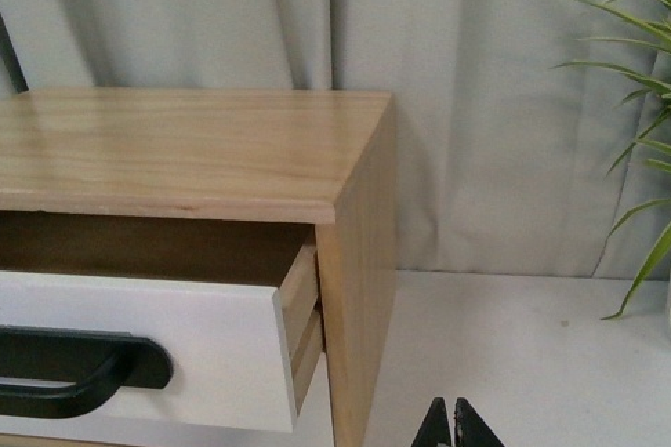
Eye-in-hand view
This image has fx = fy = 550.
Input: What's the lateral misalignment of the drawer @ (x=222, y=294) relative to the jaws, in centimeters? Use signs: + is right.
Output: -8
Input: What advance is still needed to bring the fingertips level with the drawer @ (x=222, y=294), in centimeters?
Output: 12
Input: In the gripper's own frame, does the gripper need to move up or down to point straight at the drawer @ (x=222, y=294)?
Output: down
